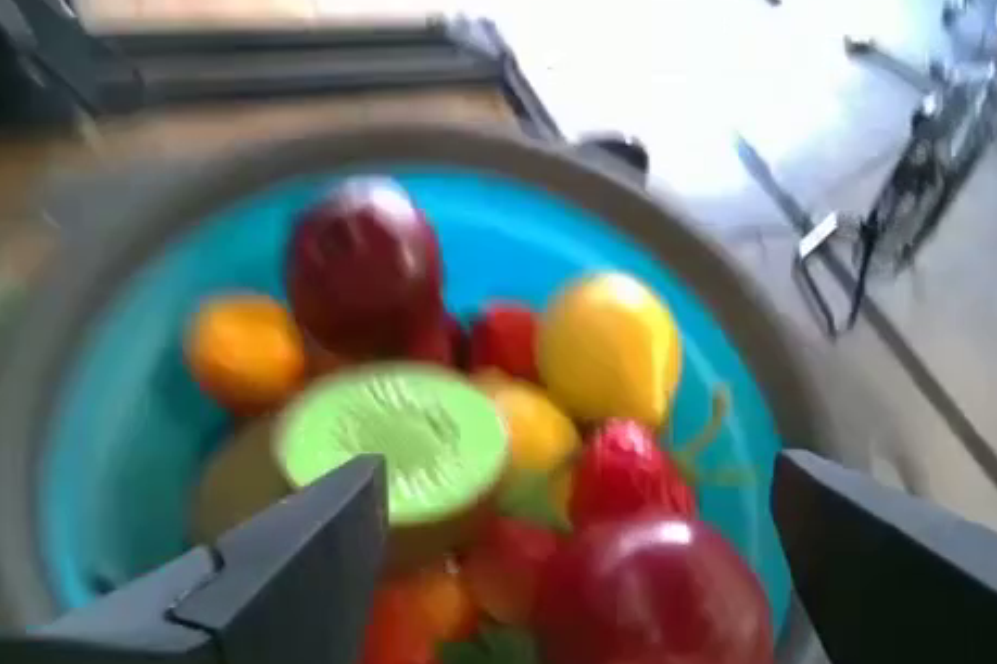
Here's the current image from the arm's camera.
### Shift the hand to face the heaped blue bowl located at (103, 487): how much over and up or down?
10.6 centimeters left and 2.7 centimeters down should do it.

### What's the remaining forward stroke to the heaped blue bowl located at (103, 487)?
Something like 4.1 centimeters.

